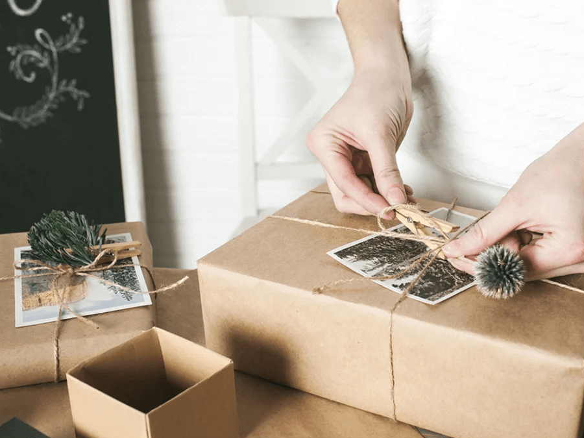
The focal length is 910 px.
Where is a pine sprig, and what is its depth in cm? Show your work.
Position in the image: (66, 238)
Opposite edges: (27, 235), (105, 241)
Span in pixels = √((105 - 27)² + (241 - 235)²) = 78 px
Actual span ≈ 7.6 cm
Depth = focal length · actual span / span in pixels = 910 · 7.6 / 78 = 88.7 cm
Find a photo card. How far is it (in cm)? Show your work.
Position in the image: (402, 257)
Opposite edges: (328, 252), (472, 276)
Span in pixels = √((472 - 328)² + (276 - 252)²) = 146 px
Actual span ≈ 12.9 cm
Depth = focal length · actual span / span in pixels = 910 · 12.9 / 146 = 80.4 cm
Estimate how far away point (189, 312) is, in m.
0.926
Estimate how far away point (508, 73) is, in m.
0.961
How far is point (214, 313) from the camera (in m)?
0.824
